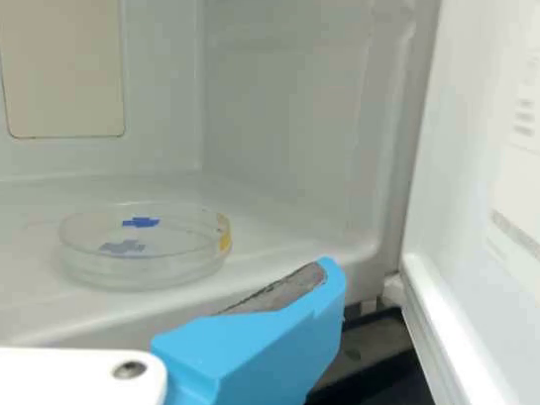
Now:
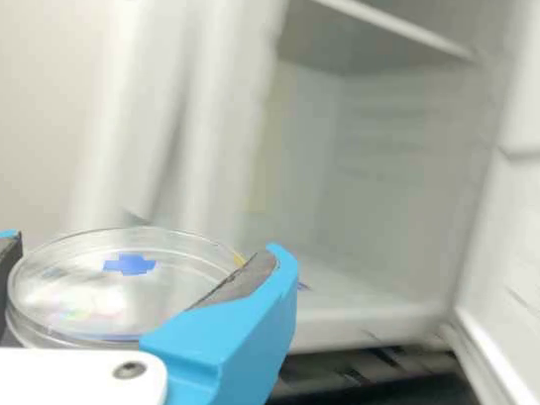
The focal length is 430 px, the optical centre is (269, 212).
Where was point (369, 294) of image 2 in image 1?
[259, 244]
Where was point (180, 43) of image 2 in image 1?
out of view
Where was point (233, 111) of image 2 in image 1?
out of view
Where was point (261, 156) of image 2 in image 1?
[94, 45]
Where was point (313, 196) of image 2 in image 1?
[199, 103]
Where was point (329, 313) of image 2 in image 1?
[150, 304]
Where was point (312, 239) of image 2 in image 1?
[206, 166]
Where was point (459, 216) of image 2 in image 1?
[394, 85]
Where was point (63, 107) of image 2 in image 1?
out of view
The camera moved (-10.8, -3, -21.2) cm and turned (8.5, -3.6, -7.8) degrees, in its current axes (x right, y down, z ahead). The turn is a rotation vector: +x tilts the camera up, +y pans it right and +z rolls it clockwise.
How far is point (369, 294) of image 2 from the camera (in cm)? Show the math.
Same point in image 1: (259, 244)
Lens distortion: small
With the camera's turn undone = (259, 244) rotated by (-8.5, 3.6, 7.8) degrees = (277, 309)
Parallax in x = 277 − 369 = -92 px
Pixels from centre = 277 − 269 = 8 px
Depth = (focal length × move right − pixels from centre × move ahead) ÷ parallax = (430 × (-10.8) − 8 × (-21.2)) ÷ (-92) = (-4644 − (-169.6)) ÷ (-92) = -4474.4 ÷ (-92) = 48.6 cm
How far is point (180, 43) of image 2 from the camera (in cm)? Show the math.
Same point in image 1: out of view, so can't triangulate
Estimated depth ≈ 34.8 cm
